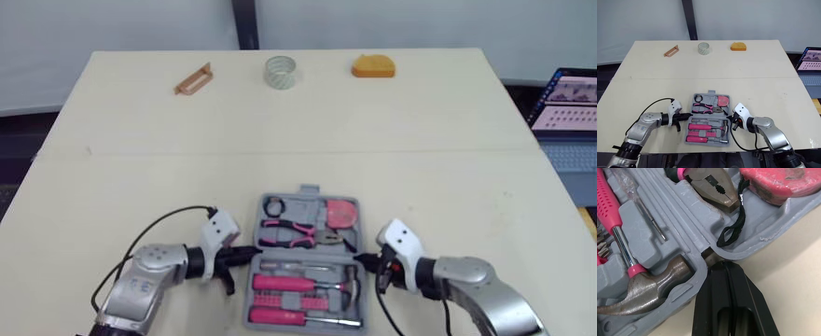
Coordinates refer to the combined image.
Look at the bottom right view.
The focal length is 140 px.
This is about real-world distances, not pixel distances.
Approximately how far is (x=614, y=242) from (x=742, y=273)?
0.104 meters

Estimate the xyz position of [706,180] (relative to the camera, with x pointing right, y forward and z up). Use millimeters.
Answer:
(-3, 108, 56)

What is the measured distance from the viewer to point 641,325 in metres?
0.083

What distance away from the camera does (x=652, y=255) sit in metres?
0.098

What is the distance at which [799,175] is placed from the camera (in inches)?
3.37

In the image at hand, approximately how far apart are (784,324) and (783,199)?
0.255 ft

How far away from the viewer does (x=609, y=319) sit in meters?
0.099

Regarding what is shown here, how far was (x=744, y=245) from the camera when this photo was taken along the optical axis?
0.087m

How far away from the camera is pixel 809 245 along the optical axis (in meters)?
0.092

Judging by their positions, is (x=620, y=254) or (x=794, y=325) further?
(x=620, y=254)

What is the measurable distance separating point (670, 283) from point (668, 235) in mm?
35

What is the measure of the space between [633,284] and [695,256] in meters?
0.048

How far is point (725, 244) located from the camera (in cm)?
9.0

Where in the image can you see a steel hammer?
(642, 290)

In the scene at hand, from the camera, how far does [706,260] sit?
3.76 inches

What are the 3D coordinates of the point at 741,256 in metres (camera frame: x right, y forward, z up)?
(0.019, 0.084, -0.003)

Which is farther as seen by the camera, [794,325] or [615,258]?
[615,258]
